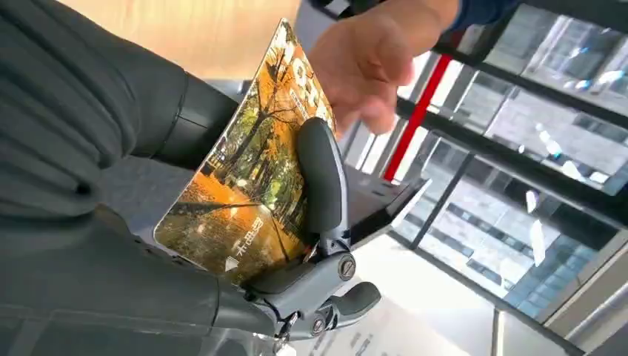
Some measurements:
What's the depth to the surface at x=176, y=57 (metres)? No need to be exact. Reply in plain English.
The surface at x=176, y=57 has a depth from the camera of 0.40 m.

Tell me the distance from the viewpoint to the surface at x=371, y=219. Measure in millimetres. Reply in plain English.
The distance from the camera to the surface at x=371, y=219 is 1113 mm.

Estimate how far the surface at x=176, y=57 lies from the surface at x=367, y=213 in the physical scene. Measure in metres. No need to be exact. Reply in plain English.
The vector from the surface at x=367, y=213 to the surface at x=176, y=57 has a length of 0.84 m.

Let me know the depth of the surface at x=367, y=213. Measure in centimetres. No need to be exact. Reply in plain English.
From where the picture was taken, the surface at x=367, y=213 is about 111 cm away.

